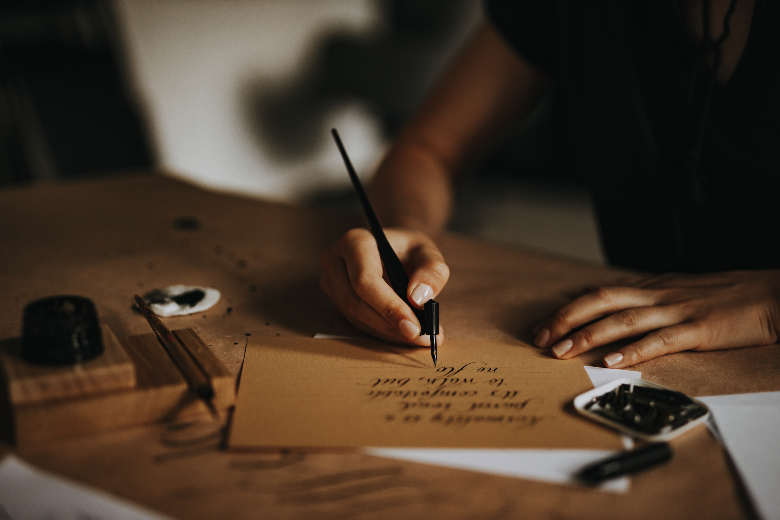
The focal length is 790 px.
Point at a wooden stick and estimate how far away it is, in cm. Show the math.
Position in the image: (180, 357)
Edges: (136, 294), (216, 415)
Span in the image = √((216 − 136)² + (415 − 294)²) = 145 px
Real span ≈ 10.0 cm
Distance from the camera = focal length × real span ÷ span in the image = 790 × 10.0 ÷ 145 = 54.5 cm
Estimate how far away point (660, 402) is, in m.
0.539
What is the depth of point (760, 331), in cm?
63.1
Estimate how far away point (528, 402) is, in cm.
54.8
